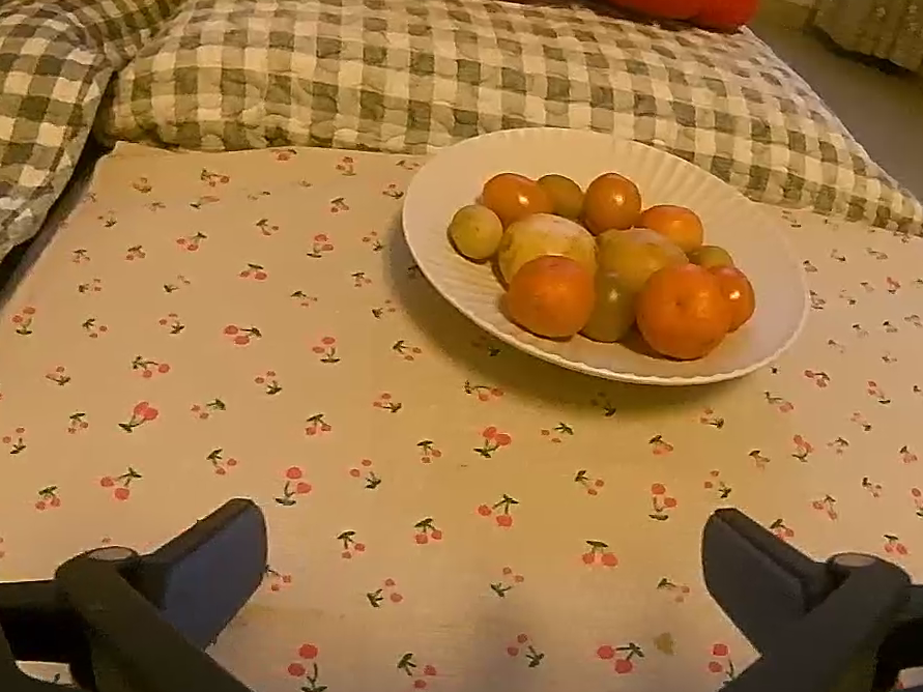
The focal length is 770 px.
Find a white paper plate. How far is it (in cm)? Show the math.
Position in the image: (734, 224)
Edge pixels: (405, 200), (806, 311)
Span in pixels = sqrt((806 - 405)**2 + (311 - 200)**2) = 416 px
Real span ~ 21.0 cm
Depth = focal length * real span / span in pixels = 770 * 21.0 / 416 = 38.9 cm
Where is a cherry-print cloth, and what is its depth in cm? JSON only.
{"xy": [482, 518], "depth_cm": 30.1}
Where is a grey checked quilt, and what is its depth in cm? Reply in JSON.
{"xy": [262, 60], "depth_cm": 44.5}
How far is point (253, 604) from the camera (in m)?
0.255
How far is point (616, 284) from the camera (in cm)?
35.0
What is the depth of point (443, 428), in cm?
33.2
